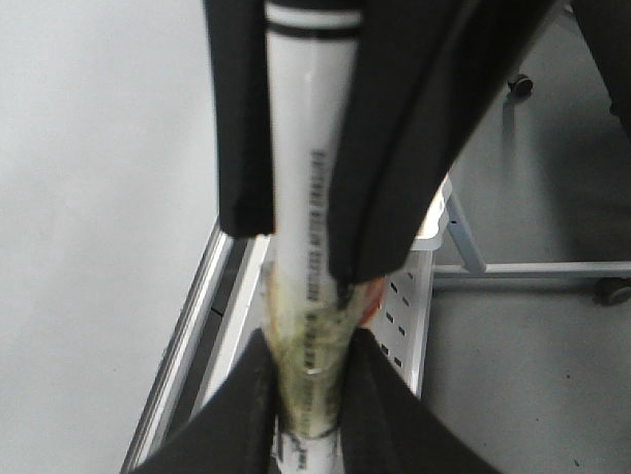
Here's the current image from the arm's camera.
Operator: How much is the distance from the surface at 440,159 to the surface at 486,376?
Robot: about 1030 millimeters
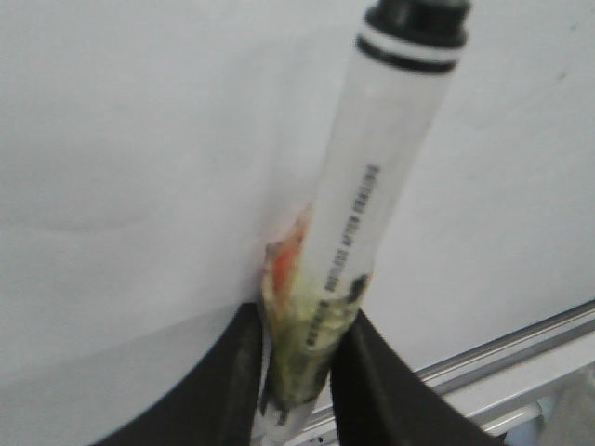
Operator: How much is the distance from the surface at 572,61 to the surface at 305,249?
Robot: about 80 millimeters
